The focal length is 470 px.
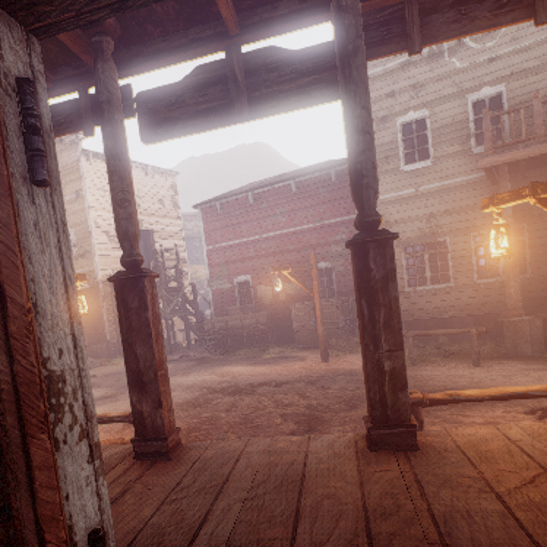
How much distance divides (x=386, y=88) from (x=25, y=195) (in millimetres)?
16837

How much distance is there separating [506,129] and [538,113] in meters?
3.24

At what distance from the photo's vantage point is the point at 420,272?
22.6 m

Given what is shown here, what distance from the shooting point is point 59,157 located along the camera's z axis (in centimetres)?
2526

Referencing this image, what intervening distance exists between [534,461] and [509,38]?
1495 cm

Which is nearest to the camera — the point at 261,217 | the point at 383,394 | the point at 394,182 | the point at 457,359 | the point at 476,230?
the point at 383,394

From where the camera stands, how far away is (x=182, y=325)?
29.9 m

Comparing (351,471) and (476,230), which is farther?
(476,230)

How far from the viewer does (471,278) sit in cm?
1548

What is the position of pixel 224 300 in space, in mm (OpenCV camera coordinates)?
(-2514, 1433, 22951)

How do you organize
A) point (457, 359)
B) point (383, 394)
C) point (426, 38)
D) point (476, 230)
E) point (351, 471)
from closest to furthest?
point (351, 471), point (383, 394), point (426, 38), point (457, 359), point (476, 230)

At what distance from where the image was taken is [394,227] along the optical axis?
1649 cm

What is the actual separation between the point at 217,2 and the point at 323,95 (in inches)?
46.6

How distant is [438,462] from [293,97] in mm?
3324

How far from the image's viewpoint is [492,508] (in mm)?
2580

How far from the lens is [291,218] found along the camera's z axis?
21318 mm

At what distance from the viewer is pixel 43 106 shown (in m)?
1.46

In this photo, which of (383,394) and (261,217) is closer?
(383,394)

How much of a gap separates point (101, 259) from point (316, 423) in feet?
64.7

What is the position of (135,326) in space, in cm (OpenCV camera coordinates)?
(-121, 47, 392)

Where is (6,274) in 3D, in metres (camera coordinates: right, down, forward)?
(-0.70, 0.00, 1.15)

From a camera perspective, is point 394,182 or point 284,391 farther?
point 394,182

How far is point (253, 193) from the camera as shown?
22.2 meters
